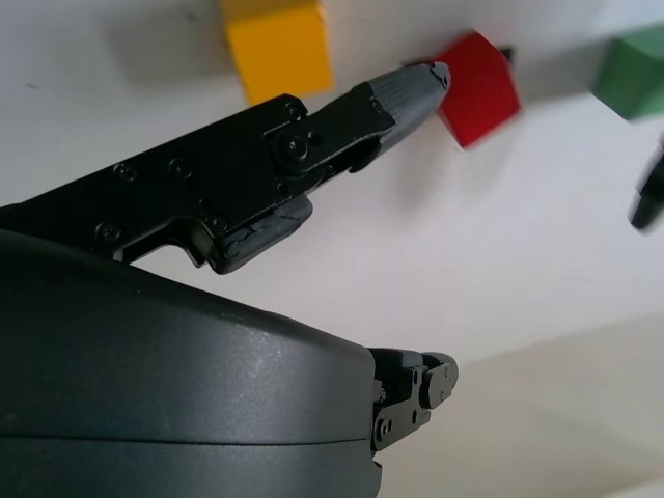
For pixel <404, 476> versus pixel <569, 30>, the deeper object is pixel <404, 476>.
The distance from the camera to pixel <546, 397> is 0.761 meters.
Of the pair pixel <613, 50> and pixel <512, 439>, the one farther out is pixel <512, 439>.
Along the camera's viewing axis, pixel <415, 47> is 0.277 meters out.
